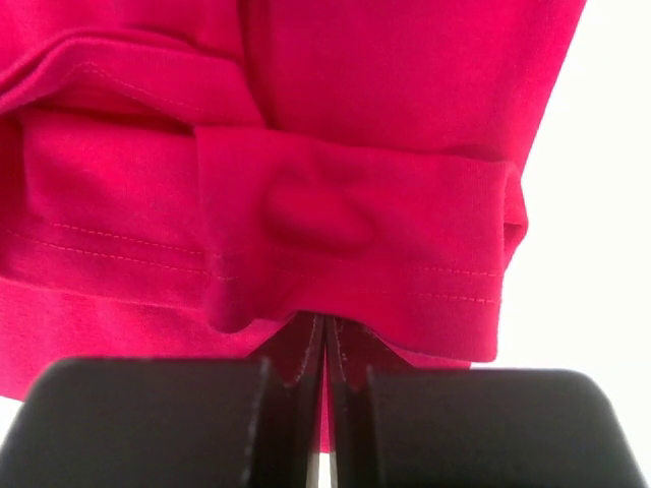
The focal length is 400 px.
Operator: Guess how far point <2, 289> is from the lens.
Robot: Approximately 14.8 cm.
Operator: How far from the camera would you say point <440, 102> is?
Robot: Approximately 11.3 cm.
Operator: Depth reading at point <146, 210>?
Robot: Approximately 11.8 cm.
Operator: Q: distance between point <456, 284> and point <617, 263>?
Robot: Approximately 7.5 cm.
Operator: Depth difference? point <617, 263> vs. point <262, 167>.
Robot: Approximately 3.1 cm.
Operator: How far does point <11, 120> lie from the point of view of this shot?
Robot: Approximately 11.4 cm.
